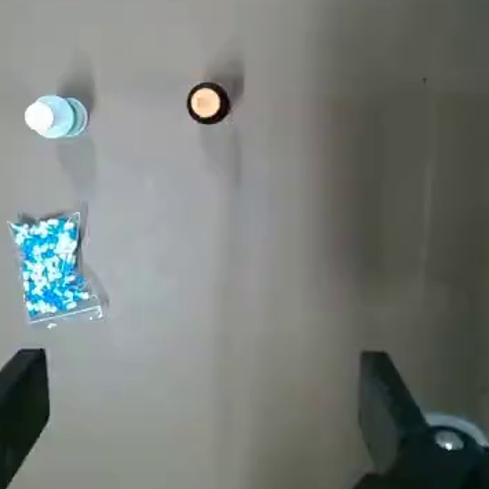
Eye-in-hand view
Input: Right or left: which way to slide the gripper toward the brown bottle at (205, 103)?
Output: Left, judging by the image.
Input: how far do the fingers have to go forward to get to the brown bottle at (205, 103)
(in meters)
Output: Looks like 0.396 metres.
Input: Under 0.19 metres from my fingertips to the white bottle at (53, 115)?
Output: no
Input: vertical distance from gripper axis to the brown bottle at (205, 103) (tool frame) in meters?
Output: Target offset 0.084 metres up.
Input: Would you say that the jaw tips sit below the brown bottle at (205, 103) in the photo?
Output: Yes.
